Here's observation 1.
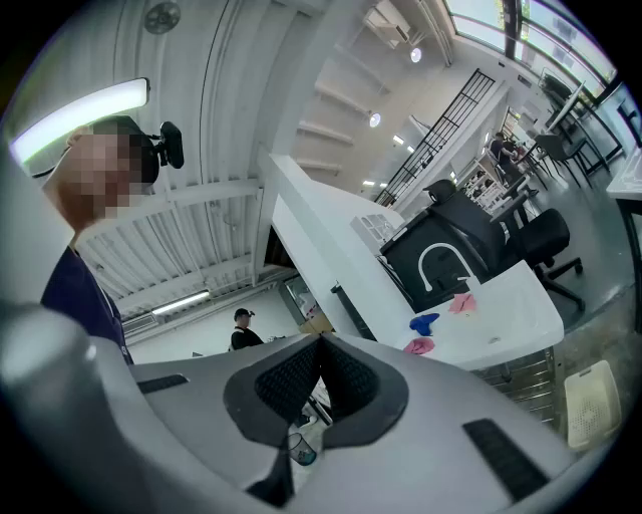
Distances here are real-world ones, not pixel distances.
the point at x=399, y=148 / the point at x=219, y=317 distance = 8.04 m
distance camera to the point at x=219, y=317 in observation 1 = 3.11 m
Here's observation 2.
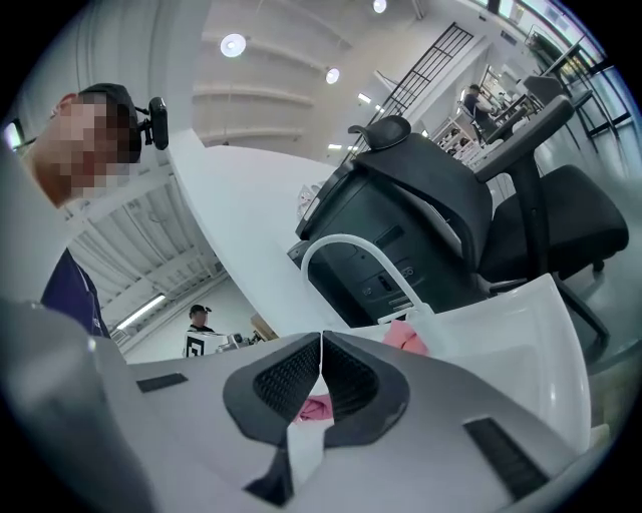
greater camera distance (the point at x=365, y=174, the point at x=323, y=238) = the point at x=365, y=174
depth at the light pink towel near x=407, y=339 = 0.33 m
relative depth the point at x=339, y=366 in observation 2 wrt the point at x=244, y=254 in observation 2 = -0.52 m
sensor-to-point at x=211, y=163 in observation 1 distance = 1.20 m
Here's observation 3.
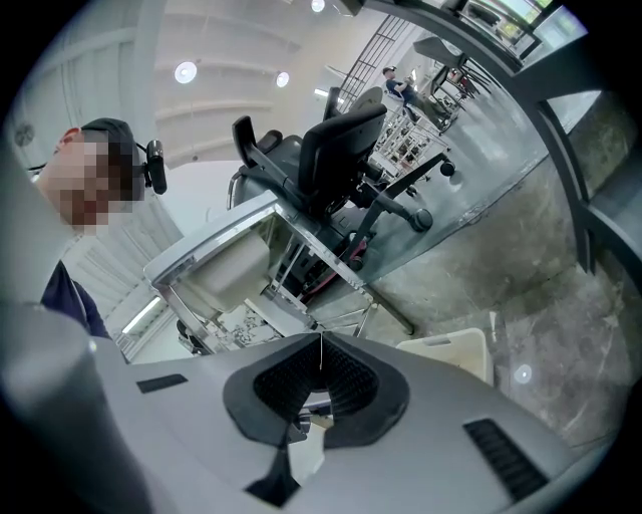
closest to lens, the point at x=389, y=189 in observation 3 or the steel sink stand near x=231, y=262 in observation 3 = the steel sink stand near x=231, y=262 in observation 3
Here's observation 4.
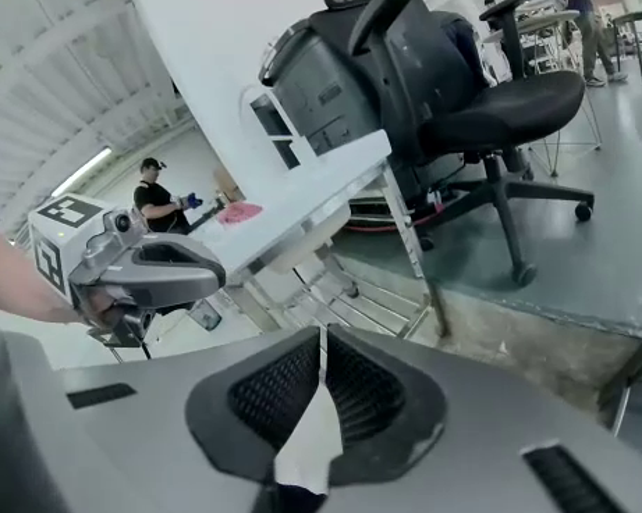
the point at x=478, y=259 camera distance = 0.60 m
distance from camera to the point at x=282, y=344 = 0.09 m
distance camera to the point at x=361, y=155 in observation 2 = 0.47 m
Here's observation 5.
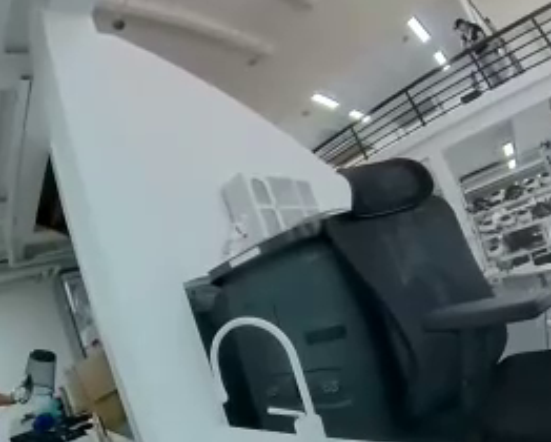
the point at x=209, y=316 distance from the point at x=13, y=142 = 1.73 m
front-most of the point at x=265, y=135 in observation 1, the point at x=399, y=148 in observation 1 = the point at x=265, y=135 in observation 1
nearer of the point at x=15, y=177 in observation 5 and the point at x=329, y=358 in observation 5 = the point at x=329, y=358 in observation 5
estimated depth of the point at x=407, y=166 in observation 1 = 4.83 m
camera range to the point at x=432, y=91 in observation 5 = 5.56 m
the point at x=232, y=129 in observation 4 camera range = 0.85 m
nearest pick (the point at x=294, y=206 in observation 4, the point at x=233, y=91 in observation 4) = the point at x=294, y=206 in observation 4
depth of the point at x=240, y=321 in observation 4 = 1.78 m
